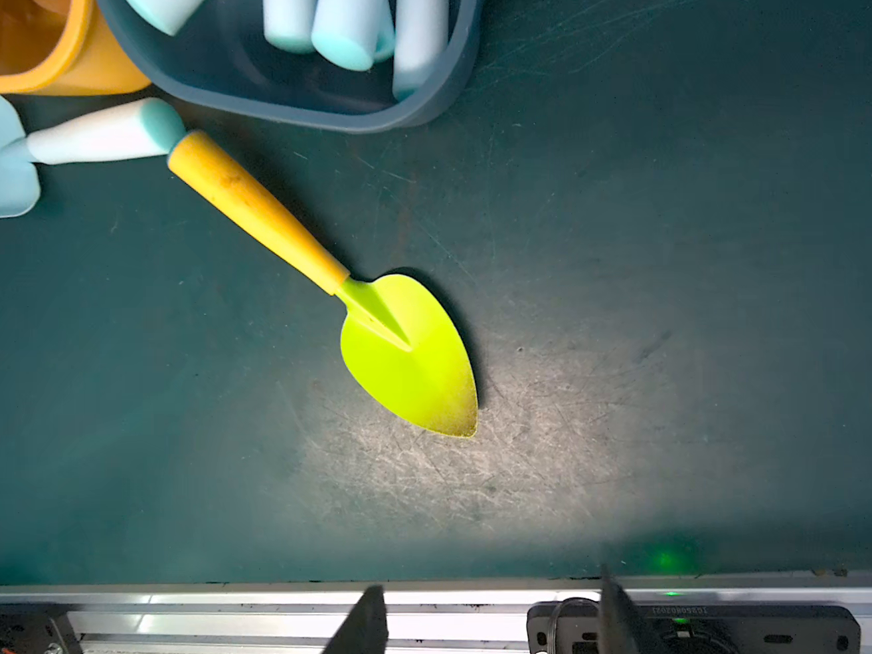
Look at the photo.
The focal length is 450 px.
Question: If you push the lime-green shovel sideways from its right side, as seen from the camera, does it move away from the gripper or toward the gripper?
[A] away from the gripper
[B] toward the gripper
Answer: [A]

Question: Nudging the lime-green shovel sideways with fingers on its left side in the camera's view: away from the gripper or toward the gripper?
[A] toward the gripper
[B] away from the gripper
Answer: [A]

